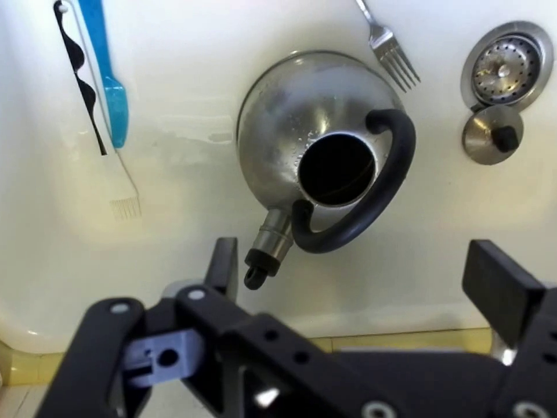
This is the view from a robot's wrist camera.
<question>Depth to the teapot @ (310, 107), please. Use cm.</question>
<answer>~41.1 cm</answer>
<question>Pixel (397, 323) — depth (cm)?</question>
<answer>~46.9 cm</answer>
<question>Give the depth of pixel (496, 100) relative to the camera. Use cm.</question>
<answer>~52.6 cm</answer>
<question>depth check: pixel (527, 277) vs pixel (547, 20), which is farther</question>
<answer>Pixel (547, 20)</answer>
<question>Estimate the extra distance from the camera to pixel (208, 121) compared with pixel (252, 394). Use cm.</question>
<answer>~39.8 cm</answer>
